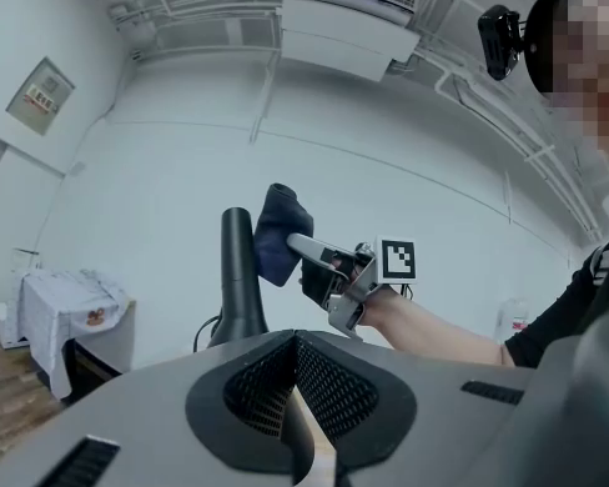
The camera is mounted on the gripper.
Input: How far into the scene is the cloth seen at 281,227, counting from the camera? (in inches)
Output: 11 in, roughly.
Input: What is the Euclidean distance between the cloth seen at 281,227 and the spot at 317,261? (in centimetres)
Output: Around 8 cm.
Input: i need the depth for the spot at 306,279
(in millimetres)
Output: Close to 305 mm.
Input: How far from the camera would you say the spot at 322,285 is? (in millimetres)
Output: Close to 289 mm.
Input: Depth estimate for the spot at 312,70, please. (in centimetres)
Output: 144 cm.
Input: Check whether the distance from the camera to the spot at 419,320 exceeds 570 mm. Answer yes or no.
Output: no
